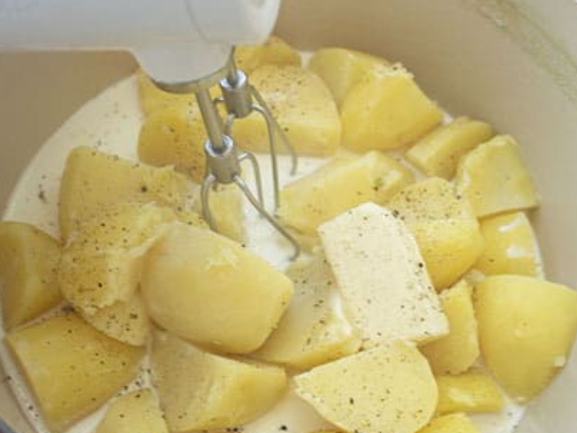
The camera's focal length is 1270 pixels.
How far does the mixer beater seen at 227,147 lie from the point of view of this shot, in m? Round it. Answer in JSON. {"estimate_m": 0.46}
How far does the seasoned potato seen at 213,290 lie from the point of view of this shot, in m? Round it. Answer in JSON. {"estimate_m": 0.46}
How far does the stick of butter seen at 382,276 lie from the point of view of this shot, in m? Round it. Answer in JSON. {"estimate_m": 0.48}
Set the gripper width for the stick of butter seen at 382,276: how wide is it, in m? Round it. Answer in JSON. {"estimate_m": 0.03}
